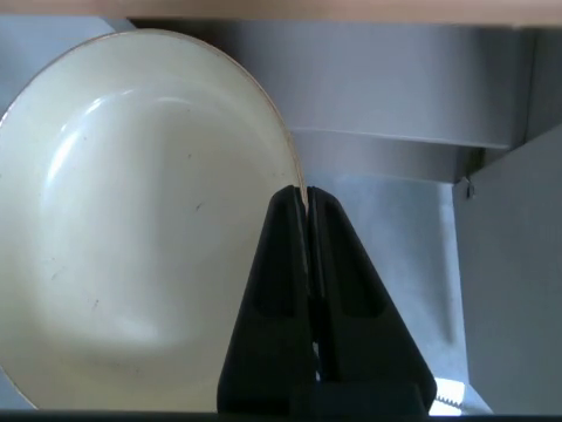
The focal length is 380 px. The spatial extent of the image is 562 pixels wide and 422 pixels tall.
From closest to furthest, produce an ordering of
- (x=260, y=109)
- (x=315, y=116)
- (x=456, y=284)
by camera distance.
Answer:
(x=260, y=109) → (x=315, y=116) → (x=456, y=284)

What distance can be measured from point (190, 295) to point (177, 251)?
0.021 metres

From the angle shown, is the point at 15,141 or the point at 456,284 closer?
the point at 15,141

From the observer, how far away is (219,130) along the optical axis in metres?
0.165

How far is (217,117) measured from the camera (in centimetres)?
16.5

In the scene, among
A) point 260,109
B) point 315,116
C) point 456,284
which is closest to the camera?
point 260,109

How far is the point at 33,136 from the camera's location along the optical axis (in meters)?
0.169

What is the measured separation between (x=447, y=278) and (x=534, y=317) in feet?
1.422

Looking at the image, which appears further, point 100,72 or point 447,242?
point 447,242

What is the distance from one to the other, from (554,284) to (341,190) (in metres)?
0.517

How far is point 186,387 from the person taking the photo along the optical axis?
0.164 metres

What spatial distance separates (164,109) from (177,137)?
0.045ft

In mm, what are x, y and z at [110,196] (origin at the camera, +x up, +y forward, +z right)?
(7, 176, -79)

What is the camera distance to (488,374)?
625 mm

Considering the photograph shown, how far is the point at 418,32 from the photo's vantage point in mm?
570

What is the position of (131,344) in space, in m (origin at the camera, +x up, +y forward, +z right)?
(-0.060, 0.172, -0.067)

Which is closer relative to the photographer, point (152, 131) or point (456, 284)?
point (152, 131)

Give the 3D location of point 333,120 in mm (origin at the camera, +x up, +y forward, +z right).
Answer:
(138, 588, 79)

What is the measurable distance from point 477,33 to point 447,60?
0.053 metres

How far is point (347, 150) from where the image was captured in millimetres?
855

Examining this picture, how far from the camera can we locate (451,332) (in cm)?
89.9

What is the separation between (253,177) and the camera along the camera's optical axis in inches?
6.39

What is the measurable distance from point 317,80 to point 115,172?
48.0 cm
